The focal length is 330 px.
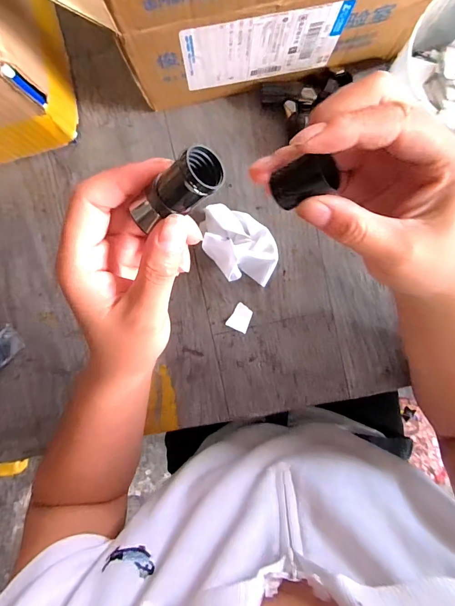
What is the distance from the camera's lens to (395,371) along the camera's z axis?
0.342 meters

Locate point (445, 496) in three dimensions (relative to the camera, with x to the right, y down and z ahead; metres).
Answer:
(0.164, 0.146, 0.251)

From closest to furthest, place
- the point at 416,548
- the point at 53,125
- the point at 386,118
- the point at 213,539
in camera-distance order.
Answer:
the point at 386,118 < the point at 416,548 < the point at 213,539 < the point at 53,125

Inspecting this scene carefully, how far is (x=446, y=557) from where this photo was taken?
8.31 inches

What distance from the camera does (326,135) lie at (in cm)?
14.4

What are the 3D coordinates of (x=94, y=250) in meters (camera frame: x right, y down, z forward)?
(-0.070, -0.028, 0.175)

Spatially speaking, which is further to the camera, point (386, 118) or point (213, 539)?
point (213, 539)

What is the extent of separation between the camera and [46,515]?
0.296 m

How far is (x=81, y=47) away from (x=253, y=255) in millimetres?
283

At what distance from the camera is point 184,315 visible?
0.352 metres

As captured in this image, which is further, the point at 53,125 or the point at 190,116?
the point at 190,116

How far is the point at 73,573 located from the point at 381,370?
31.4cm

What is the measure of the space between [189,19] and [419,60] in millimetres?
225

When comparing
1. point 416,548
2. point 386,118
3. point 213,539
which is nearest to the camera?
point 386,118

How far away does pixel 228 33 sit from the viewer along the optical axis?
24.9 cm

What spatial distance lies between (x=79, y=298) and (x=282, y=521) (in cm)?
22.3

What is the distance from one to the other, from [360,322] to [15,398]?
0.375 m

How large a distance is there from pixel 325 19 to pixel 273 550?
389mm

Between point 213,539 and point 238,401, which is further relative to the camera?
point 238,401

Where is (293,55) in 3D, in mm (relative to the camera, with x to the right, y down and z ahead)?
(57, -215, 289)

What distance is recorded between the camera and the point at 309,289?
1.126ft

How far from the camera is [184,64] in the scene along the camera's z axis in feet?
0.900

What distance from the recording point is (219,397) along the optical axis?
354 mm
